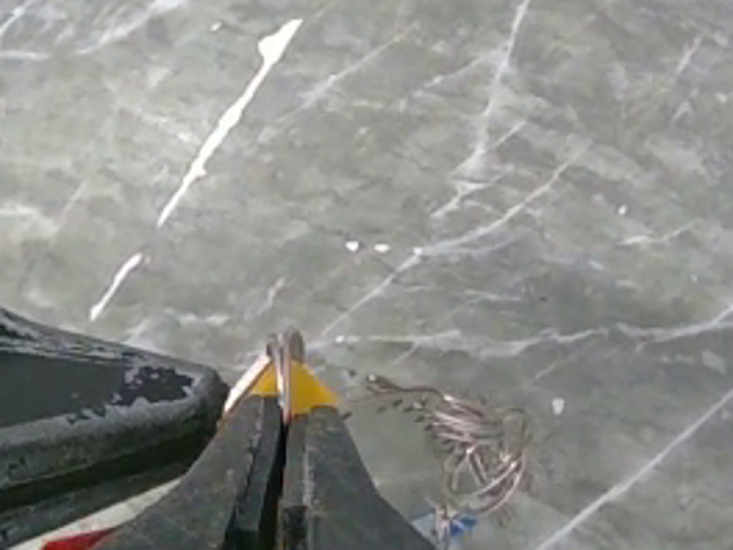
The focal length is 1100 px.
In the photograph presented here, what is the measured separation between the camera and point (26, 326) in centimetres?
15.5

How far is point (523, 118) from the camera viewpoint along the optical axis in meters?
0.409

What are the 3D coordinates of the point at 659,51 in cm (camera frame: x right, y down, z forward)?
(10.9, -8.3, 41.2)

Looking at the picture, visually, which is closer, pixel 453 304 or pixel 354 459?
pixel 354 459

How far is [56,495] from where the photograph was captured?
0.453 feet

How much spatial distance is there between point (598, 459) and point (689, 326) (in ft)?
0.185

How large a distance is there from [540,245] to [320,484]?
29.4cm

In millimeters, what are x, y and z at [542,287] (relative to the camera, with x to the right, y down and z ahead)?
(62, 5, 387)

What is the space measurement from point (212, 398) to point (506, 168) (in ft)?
0.885

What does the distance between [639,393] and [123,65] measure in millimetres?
236

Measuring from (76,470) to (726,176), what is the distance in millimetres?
309

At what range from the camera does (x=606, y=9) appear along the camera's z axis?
1.378 ft

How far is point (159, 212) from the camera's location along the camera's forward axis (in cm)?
41.3

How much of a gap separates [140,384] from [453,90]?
28.9 cm

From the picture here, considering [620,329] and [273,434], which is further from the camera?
[620,329]

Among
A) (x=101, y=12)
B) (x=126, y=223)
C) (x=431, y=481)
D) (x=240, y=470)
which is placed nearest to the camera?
(x=240, y=470)

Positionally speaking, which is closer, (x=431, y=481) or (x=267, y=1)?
(x=431, y=481)

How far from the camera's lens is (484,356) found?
0.381 m

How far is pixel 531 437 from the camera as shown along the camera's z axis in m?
0.370

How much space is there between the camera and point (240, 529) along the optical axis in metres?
0.098

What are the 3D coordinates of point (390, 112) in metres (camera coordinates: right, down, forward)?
(0.009, -0.061, 0.416)

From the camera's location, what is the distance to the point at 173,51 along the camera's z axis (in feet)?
1.430

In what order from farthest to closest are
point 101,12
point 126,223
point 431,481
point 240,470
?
point 101,12, point 126,223, point 431,481, point 240,470
